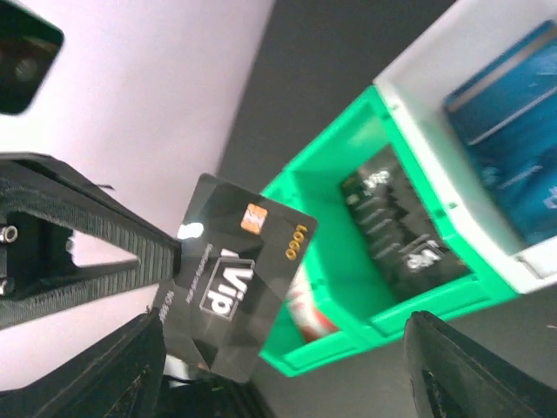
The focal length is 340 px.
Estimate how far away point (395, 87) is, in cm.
25.9
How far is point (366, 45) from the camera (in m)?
0.39
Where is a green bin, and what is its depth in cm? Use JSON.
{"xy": [352, 293], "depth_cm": 29.0}
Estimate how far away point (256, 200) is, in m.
0.14
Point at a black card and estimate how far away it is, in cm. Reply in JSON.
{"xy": [219, 306], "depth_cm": 14.6}
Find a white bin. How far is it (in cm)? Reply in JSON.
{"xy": [476, 30], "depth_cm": 25.0}
